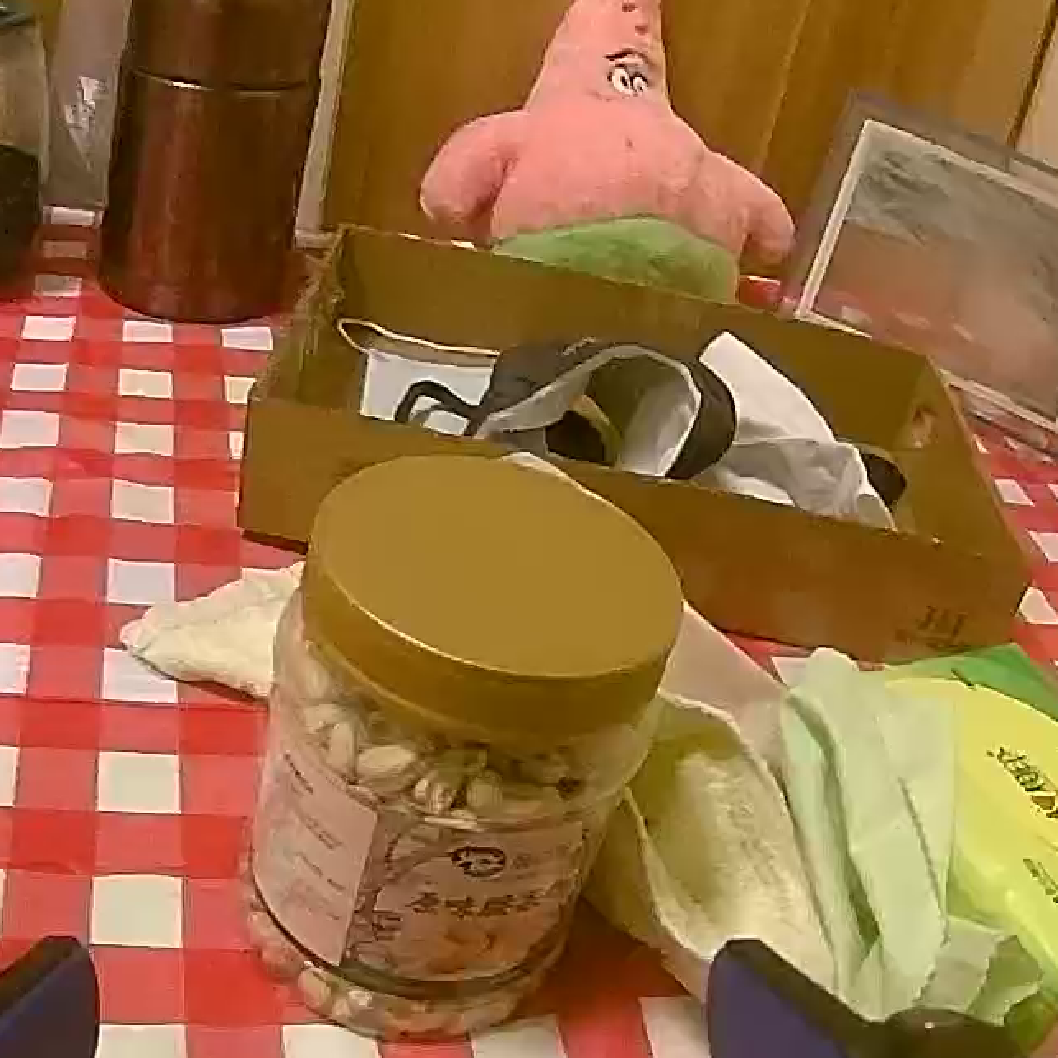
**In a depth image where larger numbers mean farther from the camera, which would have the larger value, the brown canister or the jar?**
the brown canister

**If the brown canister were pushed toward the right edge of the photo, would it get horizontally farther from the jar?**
no

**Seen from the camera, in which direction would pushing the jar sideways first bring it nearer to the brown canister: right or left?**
left

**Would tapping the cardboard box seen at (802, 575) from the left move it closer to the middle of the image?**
no

